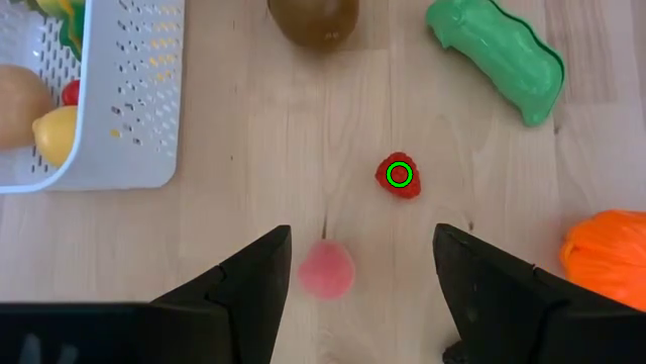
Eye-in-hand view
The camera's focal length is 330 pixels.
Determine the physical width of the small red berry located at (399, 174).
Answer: 2.4 cm.
